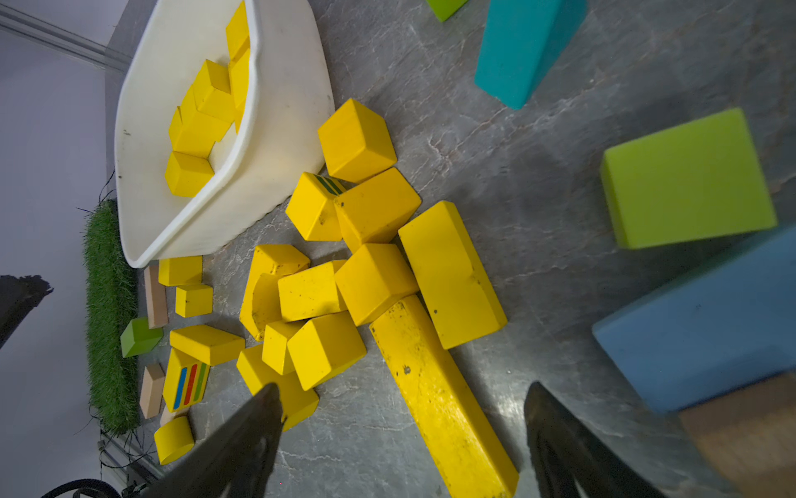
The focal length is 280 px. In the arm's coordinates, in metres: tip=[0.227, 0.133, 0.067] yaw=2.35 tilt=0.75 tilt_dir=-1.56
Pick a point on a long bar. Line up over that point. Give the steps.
Long bar: pixel (440, 405)
Spot straight below the gripper: (463, 353)
Offset right in the picture ≈ -0.006 m
Offset up in the picture ≈ -0.021 m
Picture right, in the arm's axes = (cos(yaw), sin(yaw)) = (cos(2.35), sin(2.35)) = (-0.703, 0.711)
Picture up, in the arm's axes = (-sin(yaw), cos(yaw)) = (-0.711, -0.703)
Move = offset right × picture right + offset up × picture up = -0.006 × (-0.703, 0.711) + (-0.021) × (-0.711, -0.703) = (0.019, 0.010) m
Goal = tip + move = (0.227, 0.133) + (0.019, 0.010) = (0.246, 0.143) m
Distance to move = √(0.019² + 0.010²) = 0.021 m
Lined up to begin with (within 0.02 m)? 0.021 ≥ 0.02, so no
